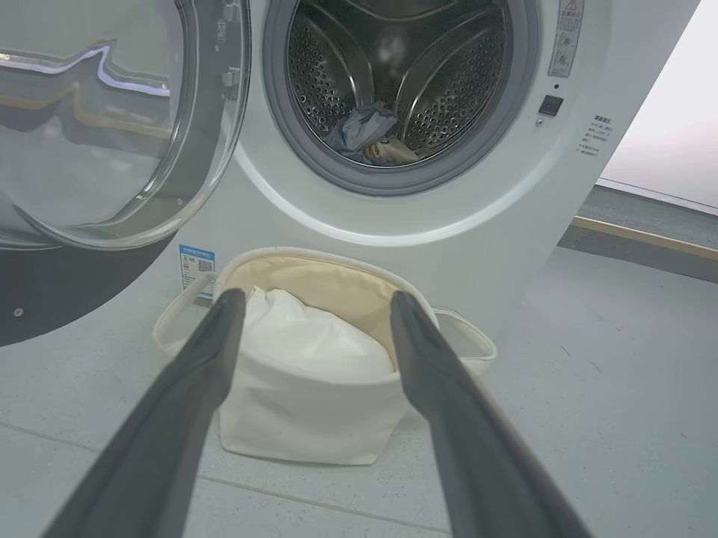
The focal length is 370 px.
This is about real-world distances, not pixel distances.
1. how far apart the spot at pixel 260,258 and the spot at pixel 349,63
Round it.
50 cm.
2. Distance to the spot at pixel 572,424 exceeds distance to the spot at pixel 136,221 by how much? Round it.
39 cm.
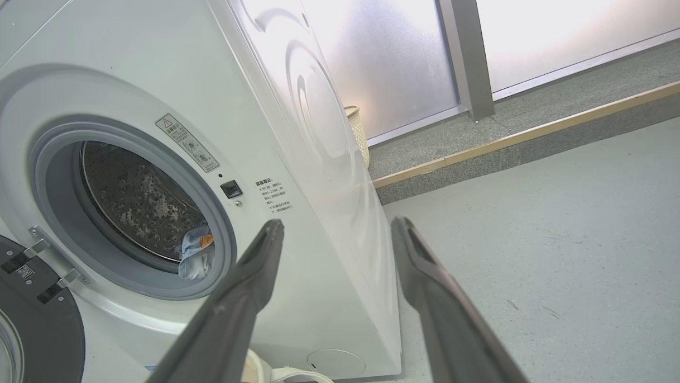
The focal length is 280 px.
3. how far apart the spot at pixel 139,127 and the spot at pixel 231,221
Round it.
17 cm.
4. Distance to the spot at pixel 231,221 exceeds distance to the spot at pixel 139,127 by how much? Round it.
6 cm.
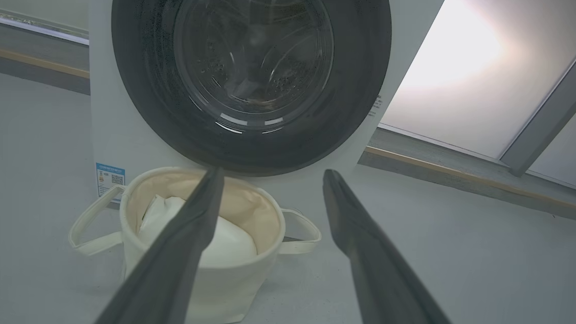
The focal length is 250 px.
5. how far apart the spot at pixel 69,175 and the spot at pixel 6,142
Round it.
28 cm.
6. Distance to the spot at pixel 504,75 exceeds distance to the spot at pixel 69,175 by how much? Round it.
91 cm.
